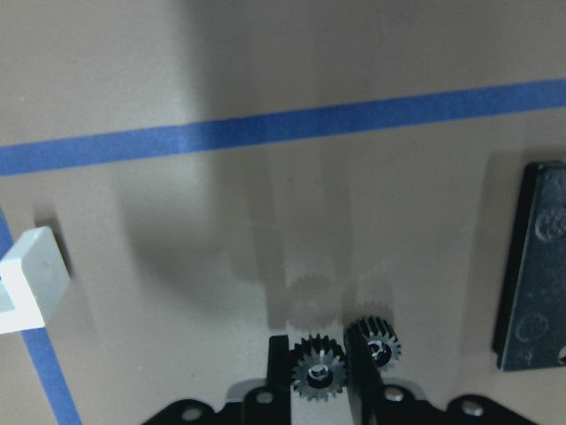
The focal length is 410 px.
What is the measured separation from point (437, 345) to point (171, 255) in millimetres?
119

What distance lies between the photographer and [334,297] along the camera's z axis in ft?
0.545

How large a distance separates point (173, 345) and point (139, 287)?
3.0 cm

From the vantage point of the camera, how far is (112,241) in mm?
151

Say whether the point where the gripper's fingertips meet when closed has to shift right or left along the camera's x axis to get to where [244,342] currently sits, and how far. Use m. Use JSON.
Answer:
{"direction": "left", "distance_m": 0.029}

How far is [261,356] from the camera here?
0.568 ft

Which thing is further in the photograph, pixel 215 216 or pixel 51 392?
pixel 51 392

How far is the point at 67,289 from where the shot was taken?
0.512ft

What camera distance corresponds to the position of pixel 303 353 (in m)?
0.157

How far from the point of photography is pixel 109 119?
136mm

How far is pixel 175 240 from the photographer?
0.500 feet

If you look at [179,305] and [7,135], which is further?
[179,305]

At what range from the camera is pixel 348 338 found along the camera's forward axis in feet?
0.528

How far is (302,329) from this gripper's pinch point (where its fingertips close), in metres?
0.015

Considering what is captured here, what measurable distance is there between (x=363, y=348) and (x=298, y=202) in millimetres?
57

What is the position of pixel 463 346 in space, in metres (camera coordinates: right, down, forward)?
(0.078, 0.058, 0.179)

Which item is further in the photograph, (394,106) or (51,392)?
(51,392)

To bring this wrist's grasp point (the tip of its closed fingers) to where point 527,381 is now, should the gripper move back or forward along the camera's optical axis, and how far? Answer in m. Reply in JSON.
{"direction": "forward", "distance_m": 0.028}

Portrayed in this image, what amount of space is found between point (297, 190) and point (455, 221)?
0.063m

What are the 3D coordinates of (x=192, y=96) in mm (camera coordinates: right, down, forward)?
(-31, -39, 136)

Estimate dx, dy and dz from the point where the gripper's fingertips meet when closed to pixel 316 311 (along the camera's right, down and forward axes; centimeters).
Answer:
(0.0, -1.8, 0.7)

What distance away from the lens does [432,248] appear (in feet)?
0.530

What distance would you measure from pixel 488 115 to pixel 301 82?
0.223 feet

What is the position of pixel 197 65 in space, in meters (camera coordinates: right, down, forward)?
(-0.028, -0.048, 0.133)

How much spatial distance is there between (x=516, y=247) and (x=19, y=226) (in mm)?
185
